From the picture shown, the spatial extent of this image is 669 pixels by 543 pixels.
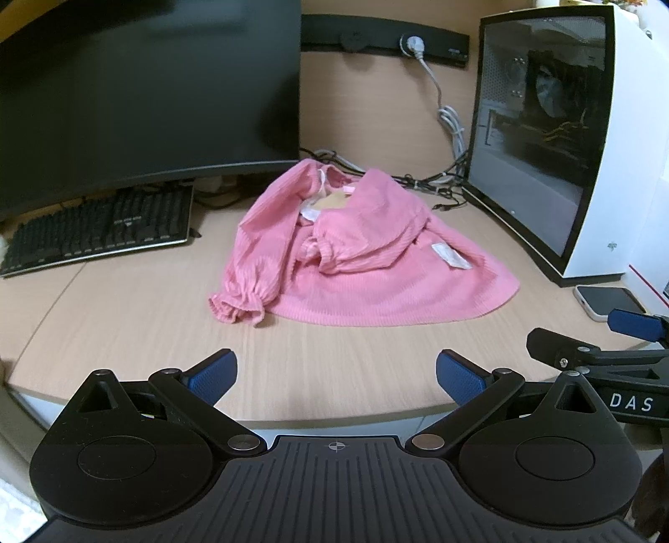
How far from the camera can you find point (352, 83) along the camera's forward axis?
0.554 meters

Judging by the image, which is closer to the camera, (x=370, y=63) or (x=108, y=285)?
(x=108, y=285)

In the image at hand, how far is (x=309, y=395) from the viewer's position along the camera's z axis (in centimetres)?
24.1

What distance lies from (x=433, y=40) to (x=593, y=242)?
19.54 inches

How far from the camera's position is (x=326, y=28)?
466mm

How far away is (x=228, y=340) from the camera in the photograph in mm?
286

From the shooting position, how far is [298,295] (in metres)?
0.331

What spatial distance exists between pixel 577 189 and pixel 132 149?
0.653 metres

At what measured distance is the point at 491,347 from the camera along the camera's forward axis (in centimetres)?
28.6

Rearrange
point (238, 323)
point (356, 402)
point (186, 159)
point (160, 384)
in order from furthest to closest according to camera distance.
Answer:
point (186, 159)
point (238, 323)
point (356, 402)
point (160, 384)

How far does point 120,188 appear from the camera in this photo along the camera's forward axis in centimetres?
41.5

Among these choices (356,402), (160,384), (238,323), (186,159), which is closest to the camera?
(160,384)

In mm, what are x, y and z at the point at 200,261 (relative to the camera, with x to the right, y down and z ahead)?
(-187, -22, 401)

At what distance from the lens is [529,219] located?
0.429m

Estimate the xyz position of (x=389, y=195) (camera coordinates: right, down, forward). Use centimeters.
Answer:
(8.1, -12.6, 46.9)

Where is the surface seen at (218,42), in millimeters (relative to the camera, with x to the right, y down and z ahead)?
(-172, -339, 334)

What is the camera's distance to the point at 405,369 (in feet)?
0.867

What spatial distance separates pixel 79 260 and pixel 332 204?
425mm

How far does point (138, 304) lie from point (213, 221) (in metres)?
0.223

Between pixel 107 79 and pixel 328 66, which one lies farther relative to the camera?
pixel 328 66

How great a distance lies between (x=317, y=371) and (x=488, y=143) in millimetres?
532

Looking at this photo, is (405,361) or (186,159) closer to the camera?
(405,361)

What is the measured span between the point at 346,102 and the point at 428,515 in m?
0.671
